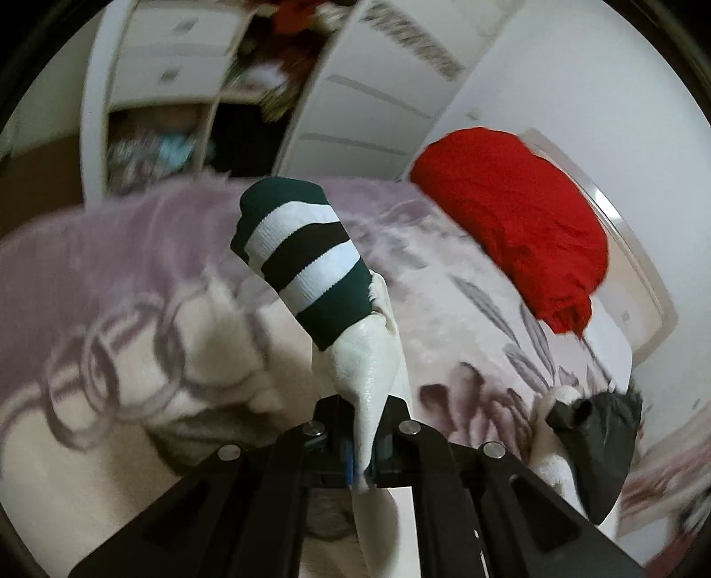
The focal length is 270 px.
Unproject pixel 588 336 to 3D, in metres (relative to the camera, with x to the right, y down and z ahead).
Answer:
(0.914, 0.145, 0.790)

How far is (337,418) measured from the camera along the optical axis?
3.38 inches

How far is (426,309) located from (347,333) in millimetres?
281

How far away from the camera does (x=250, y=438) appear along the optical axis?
189 mm

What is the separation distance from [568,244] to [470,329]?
0.592 m

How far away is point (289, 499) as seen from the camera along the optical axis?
49mm

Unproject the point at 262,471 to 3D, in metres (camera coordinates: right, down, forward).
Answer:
(-0.028, 0.049, 0.063)

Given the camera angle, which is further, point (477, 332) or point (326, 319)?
point (477, 332)

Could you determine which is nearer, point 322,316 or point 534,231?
point 322,316

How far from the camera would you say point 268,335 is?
24.8 cm

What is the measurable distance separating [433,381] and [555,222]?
714 millimetres

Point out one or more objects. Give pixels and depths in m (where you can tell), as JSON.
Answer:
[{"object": "red garment", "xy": [515, 218], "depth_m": 0.680}, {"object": "white wardrobe", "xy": [355, 102]}, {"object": "lilac floral blanket", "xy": [111, 276]}]

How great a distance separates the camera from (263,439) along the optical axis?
19.2cm

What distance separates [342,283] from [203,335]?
0.195m

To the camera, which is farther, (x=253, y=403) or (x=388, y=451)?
(x=253, y=403)

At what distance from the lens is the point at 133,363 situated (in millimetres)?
173

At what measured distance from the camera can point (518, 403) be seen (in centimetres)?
34.0

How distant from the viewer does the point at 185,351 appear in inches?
8.06
